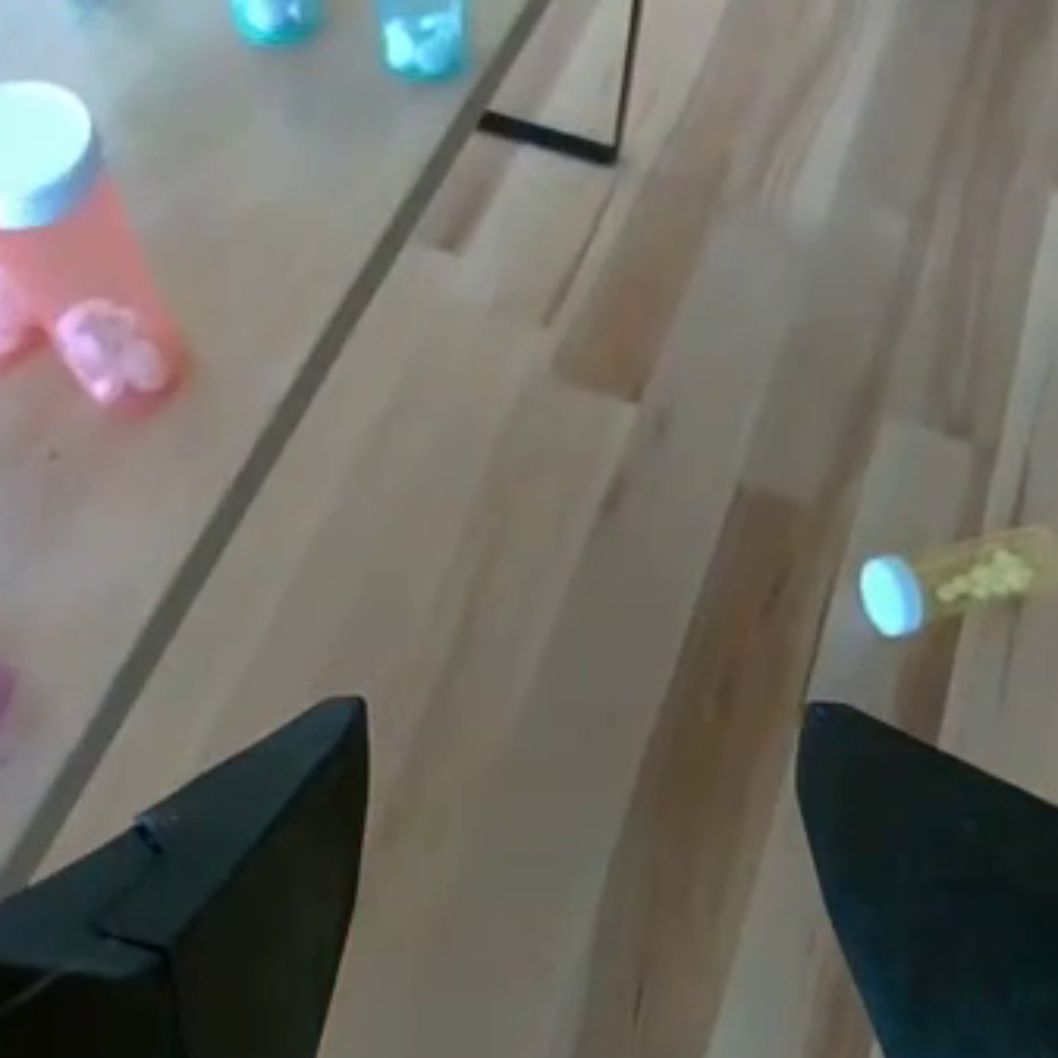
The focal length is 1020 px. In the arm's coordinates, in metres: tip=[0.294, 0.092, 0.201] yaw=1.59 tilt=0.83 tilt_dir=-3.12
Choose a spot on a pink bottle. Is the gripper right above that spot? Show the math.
Pink bottle: pixel (14, 145)
Going straight down, the gripper lands at: (554, 977)
Error right in the picture ≈ -0.089 m
Error up in the picture ≈ 0.100 m
Picture right, in the arm's axes = (cos(yaw), sin(yaw)) = (cos(1.59), sin(1.59)) = (-0.019, 1.000)
Picture up, in the arm's axes = (-sin(yaw), cos(yaw)) = (-1.000, -0.019)
Move = error right * picture right + error up * picture up = -0.089 * (-0.019, 1.000) + 0.100 * (-1.000, -0.019) = (-0.098, -0.091) m
New position = tip + move = (0.294, 0.092) + (-0.098, -0.091) = (0.196, 0.001) m
Distance to move = sqrt((-0.098)^2 + (-0.091)^2) = 0.134 m
Lined up (within 0.02 m)? 0.134 >= 0.02, so no
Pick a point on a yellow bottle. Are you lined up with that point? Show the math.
Yellow bottle: pixel (1003, 566)
Going straight down, the gripper lands at: (554, 977)
Error right in the picture ≈ 0.160 m
Error up in the picture ≈ 0.134 m
Picture right, in the arm's axes = (cos(yaw), sin(yaw)) = (cos(1.59), sin(1.59)) = (-0.019, 1.000)
Picture up, in the arm's axes = (-sin(yaw), cos(yaw)) = (-1.000, -0.019)
Move = error right * picture right + error up * picture up = 0.160 * (-0.019, 1.000) + 0.134 * (-1.000, -0.019) = (-0.137, 0.157) m
New position = tip + move = (0.294, 0.092) + (-0.137, 0.157) = (0.157, 0.249) m
Distance to move = sqrt((-0.137)^2 + 0.157^2) = 0.208 m
Lined up (within 0.02 m)? 0.208 >= 0.02, so no
